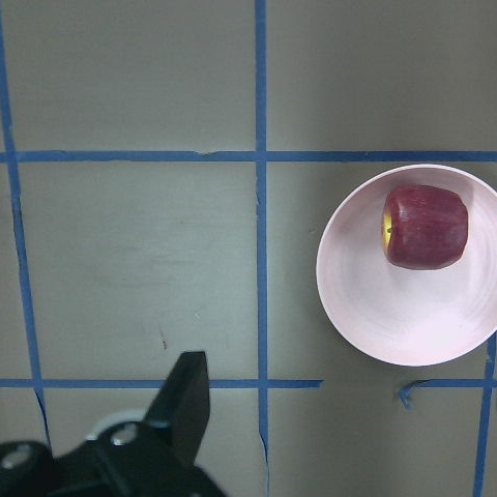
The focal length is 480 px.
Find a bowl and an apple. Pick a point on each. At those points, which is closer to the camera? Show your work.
Bowl: pixel (404, 316), depth ~ 48.9 cm
Apple: pixel (425, 217), depth ~ 39.6 cm
Compare the depths: 39.6 < 48.9
Answer: apple
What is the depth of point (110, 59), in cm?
44.0
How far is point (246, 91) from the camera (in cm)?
44.7
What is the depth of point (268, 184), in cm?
46.6
